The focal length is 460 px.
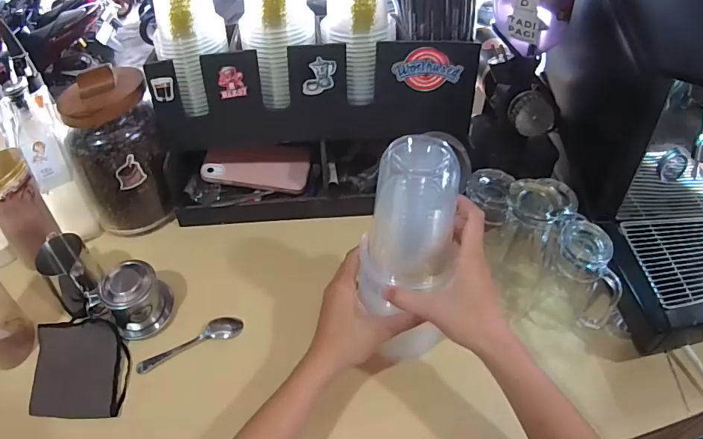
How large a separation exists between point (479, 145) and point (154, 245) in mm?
465

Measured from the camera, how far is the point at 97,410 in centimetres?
41.4

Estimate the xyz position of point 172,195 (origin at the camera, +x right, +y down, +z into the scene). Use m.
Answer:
(-0.246, -0.035, 0.602)

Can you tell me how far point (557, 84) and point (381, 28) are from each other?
0.250m

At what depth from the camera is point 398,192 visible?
14.52 inches

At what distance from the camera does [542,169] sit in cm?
56.8

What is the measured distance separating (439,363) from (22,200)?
1.888ft

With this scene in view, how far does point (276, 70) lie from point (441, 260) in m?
0.314

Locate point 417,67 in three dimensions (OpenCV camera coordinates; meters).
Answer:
(0.080, -0.183, 0.530)

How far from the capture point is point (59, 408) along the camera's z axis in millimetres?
409

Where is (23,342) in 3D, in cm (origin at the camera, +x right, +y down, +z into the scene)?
(-41.2, 15.1, 45.8)

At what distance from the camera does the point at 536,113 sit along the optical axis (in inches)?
20.41

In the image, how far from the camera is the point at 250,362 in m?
0.479

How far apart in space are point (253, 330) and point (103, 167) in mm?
285

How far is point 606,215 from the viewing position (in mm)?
502

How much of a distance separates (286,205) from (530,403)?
0.400 meters

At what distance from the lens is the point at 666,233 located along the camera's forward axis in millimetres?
502

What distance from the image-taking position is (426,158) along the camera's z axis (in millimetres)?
358
